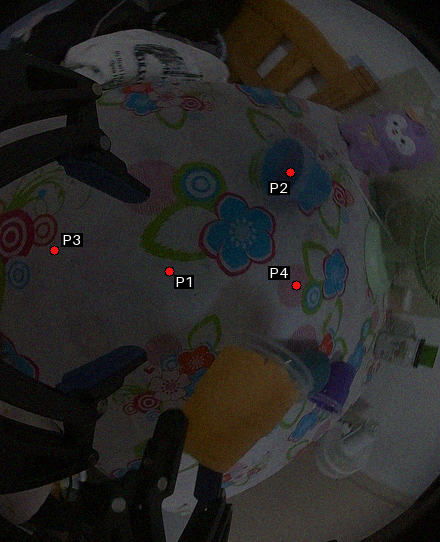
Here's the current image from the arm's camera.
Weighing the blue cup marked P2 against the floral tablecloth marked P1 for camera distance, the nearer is the floral tablecloth.
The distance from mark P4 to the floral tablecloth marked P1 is 16.1 cm.
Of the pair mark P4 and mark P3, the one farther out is mark P4.
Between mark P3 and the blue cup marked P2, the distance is 27.6 cm.
